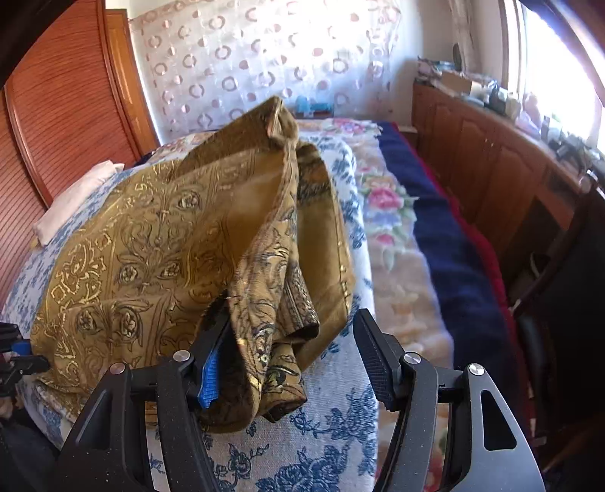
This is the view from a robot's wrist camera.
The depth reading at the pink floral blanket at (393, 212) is 589 mm.
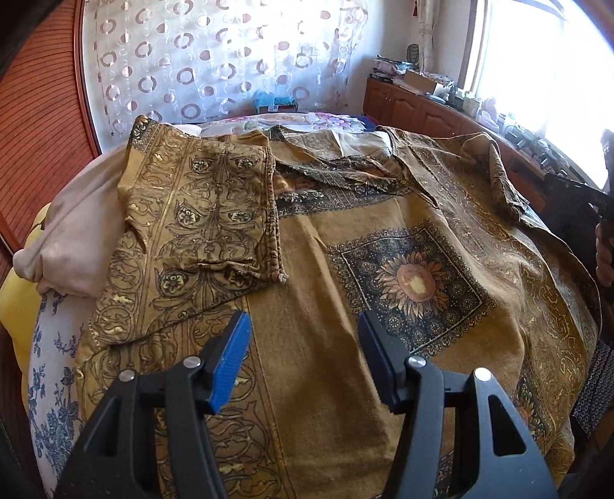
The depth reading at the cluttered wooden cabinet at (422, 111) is 1281 mm.
